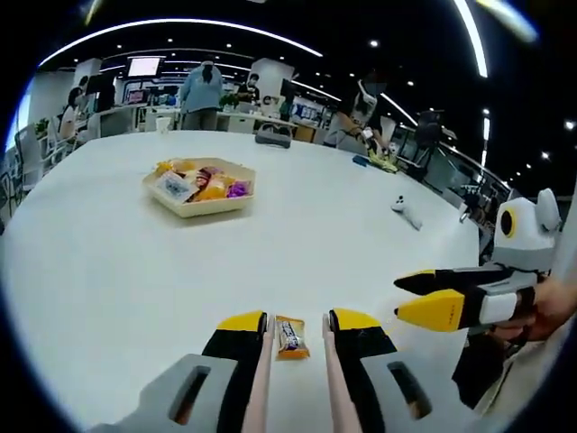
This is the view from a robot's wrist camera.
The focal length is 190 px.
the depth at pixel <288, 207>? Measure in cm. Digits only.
35.0
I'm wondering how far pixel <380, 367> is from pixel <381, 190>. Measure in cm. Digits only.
71.6
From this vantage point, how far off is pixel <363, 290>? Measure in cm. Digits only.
21.9
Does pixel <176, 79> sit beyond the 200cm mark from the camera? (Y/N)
Y
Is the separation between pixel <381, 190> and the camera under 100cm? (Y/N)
Y
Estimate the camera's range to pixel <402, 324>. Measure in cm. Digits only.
18.0
